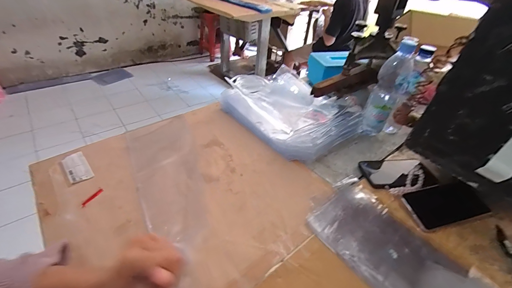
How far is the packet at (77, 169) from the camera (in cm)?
50.6
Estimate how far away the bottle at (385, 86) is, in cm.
61.0
